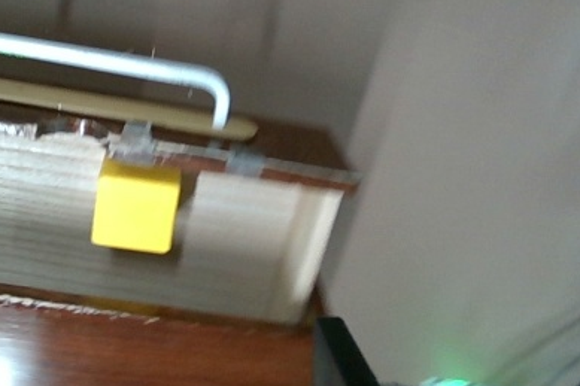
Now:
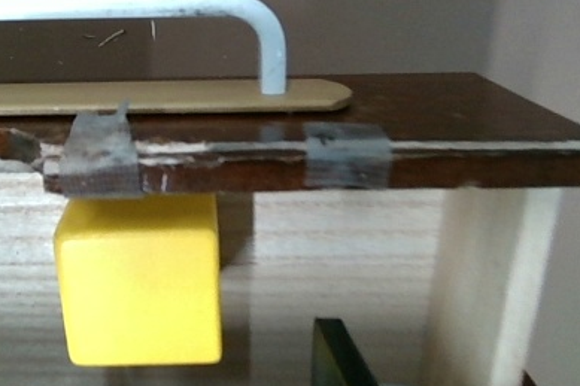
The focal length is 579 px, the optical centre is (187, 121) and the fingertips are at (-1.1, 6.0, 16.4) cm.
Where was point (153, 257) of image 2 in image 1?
[147, 195]
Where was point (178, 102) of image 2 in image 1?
[173, 123]
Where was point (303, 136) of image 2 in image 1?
[228, 149]
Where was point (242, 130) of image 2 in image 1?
[201, 141]
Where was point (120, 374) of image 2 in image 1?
[104, 261]
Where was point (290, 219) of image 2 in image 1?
[215, 188]
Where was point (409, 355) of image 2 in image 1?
[267, 273]
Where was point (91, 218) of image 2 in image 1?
[118, 171]
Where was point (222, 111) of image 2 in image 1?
[194, 132]
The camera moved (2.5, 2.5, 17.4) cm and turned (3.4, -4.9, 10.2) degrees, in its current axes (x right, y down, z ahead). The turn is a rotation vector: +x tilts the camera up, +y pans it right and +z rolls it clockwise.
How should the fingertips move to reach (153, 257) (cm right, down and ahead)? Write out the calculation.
Match in image 1: (147, 195)
Lens distortion: small
Without the rotation = (147, 195) rotated by (-3.4, 4.9, -10.2) degrees = (213, 232)
Shift in x = 213 - 153 = 60 px
Pixels from centre = 213 - 187 = 26 px
Depth = (focal length · move right - pixels from centre · move ahead) / shift = (579 · 2.5 - 26 · 17.4) / 60 = (1447.5 - 452.4) / 60 = 995.1 / 60 = 16.6 cm
Right of the camera = (x - centre x) · depth / focal length = (153 - 187) · 16.6 / 579 = -1.0 cm
Down from the camera = (y - centre y) · depth / focal length = (257 - 121) · 16.6 / 579 = 3.9 cm
Offset = (right, down, depth) - fingertips = (-1.0, 3.9, 16.6) - (-1.1, 6.0, 16.4) = (0.1, -2.1, 0.2) cm
Between the fingers? no
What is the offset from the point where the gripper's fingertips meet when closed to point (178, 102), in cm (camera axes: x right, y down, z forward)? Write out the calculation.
Match in image 1: (173, 123)
Lens distortion: small
Without the rotation = (173, 123) rotated by (-3.4, 4.9, -10.2) degrees = (226, 155)
Shift in y = 155 - 102 = 53 px
Pixels from centre = 155 - 121 = 34 px
Depth = (focal length · move down - pixels from centre · move ahead) / shift = (579 · 2.5 - 34 · 17.4) / 53 = (1447.5 - 591.6) / 53 = 855.9 / 53 = 16.1 cm
Right of the camera = (x - centre x) · depth / focal length = (178 - 187) · 16.1 / 579 = -0.3 cm
Down from the camera = (y - centre y) · depth / focal length = (102 - 121) · 16.1 / 579 = -0.5 cm
Offset = (right, down, depth) - fingertips = (-0.3, -0.5, 16.1) - (-1.1, 6.0, 16.4) = (0.8, -6.5, -0.3) cm
Between the fingers? no
